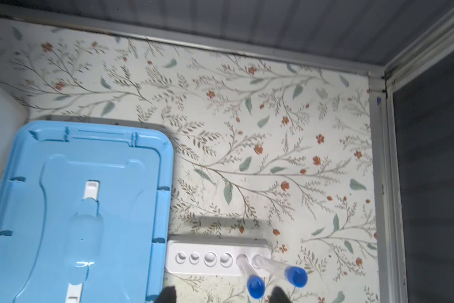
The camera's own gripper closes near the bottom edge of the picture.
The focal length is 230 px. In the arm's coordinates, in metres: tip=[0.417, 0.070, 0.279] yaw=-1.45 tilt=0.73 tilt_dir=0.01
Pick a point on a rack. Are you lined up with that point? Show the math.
Rack: at (217, 262)
Going straight down, the gripper lands at: (205, 254)
Error right in the picture ≈ 0.016 m
Error up in the picture ≈ -0.010 m
Picture right, in the arm's axes = (cos(yaw), sin(yaw)) = (cos(-1.45), sin(-1.45)) = (0.121, -0.993)
Picture up, in the arm's axes = (-sin(yaw), cos(yaw)) = (0.993, 0.121)
Move = error right × picture right + error up × picture up = 0.016 × (0.121, -0.993) + (-0.010) × (0.993, 0.121) = (-0.008, -0.017) m
Goal = tip + move = (0.417, 0.070) + (-0.008, -0.017) = (0.409, 0.053) m
Length of the move = √((-0.008)² + (-0.017)²) = 0.019 m
Lined up (within 0.02 m)? 0.019 < 0.02, so yes
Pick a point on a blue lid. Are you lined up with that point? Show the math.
Blue lid: at (76, 239)
Going straight down, the gripper lands at: (205, 254)
Error right in the picture ≈ -0.190 m
Error up in the picture ≈ 0.019 m
Picture right, in the arm's axes = (cos(yaw), sin(yaw)) = (cos(-1.45), sin(-1.45)) = (0.121, -0.993)
Picture up, in the arm's axes = (-sin(yaw), cos(yaw)) = (0.993, 0.121)
Move = error right × picture right + error up × picture up = -0.190 × (0.121, -0.993) + 0.019 × (0.993, 0.121) = (-0.004, 0.191) m
Goal = tip + move = (0.417, 0.070) + (-0.004, 0.191) = (0.413, 0.261) m
Length of the move = √((-0.004)² + 0.191²) = 0.191 m
Lined up (within 0.02 m)? 0.191 ≥ 0.02, so no
